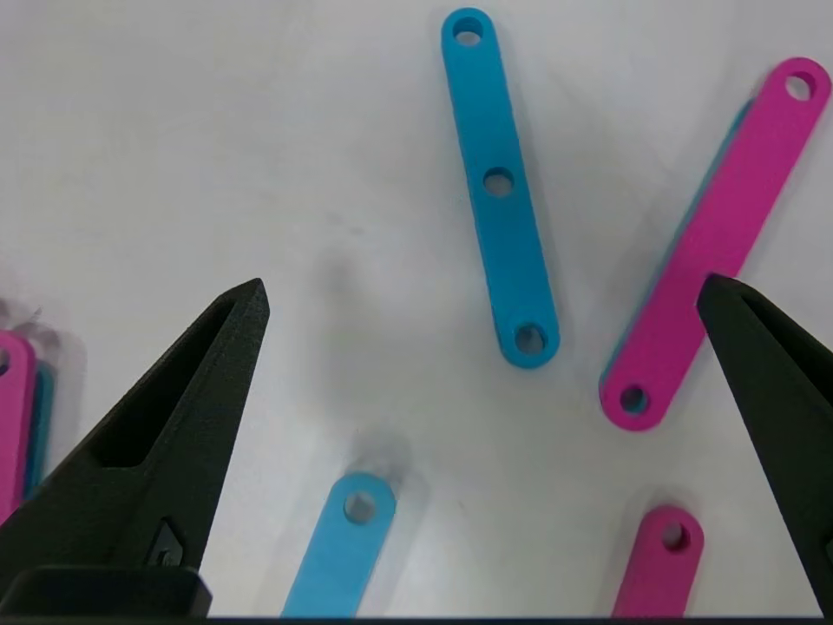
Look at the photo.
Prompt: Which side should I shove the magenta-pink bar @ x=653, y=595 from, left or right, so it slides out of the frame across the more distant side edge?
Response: right

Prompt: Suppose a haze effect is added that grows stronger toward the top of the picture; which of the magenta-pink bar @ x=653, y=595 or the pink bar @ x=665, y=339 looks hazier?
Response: the pink bar

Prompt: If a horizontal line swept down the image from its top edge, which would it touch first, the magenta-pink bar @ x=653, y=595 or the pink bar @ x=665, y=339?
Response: the pink bar

